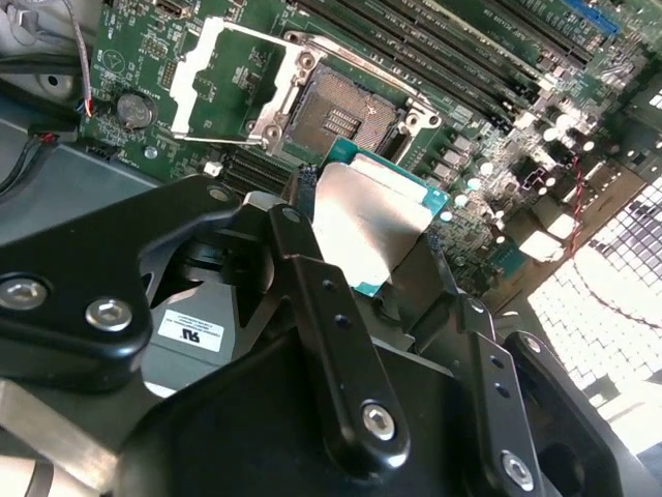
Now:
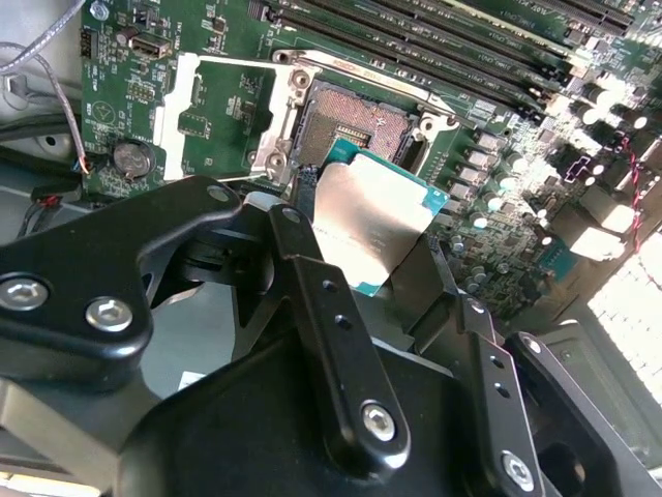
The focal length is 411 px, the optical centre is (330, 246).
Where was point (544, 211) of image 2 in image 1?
[501, 213]
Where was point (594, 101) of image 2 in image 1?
[554, 122]
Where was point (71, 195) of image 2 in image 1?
[68, 135]
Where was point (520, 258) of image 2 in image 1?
[476, 254]
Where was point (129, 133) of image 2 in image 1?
[136, 84]
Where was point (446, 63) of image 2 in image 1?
[436, 68]
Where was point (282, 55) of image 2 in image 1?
[293, 36]
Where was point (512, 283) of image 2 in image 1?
[466, 276]
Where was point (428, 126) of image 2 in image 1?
[413, 122]
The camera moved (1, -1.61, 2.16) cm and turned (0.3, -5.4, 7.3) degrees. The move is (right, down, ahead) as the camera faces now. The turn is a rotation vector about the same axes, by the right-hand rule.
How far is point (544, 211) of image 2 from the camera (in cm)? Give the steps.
Same point in image 1: (501, 213)
Lens distortion: small
Corrected for the turn = (501, 213) rotated by (-0.3, 5.4, -7.3) degrees = (542, 189)
Disparity in y = 189 - 211 = -22 px
Pixels from centre = 189 - 246 = -57 px
Depth = (focal length * move down - pixels from centre * move ahead) / disparity = (411 * (-1.61) - (-57) * 2.16) / (-22) = (-661.71 - (-123.12)) / (-22) = -538.59 / (-22) = 24.5 cm
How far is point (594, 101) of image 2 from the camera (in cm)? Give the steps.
Same point in image 1: (554, 122)
Lens distortion: small
Corrected for the turn = (554, 122) rotated by (-0.3, 5.4, -7.3) degrees = (588, 86)
Disparity in y = 86 - 101 = -15 px
Pixels from centre = 86 - 246 = -160 px
Depth = (focal length * move down - pixels from centre * move ahead) / disparity = (411 * (-1.61) - (-160) * 2.16) / (-15) = (-661.71 - (-345.6)) / (-15) = -316.11 / (-15) = 21.1 cm
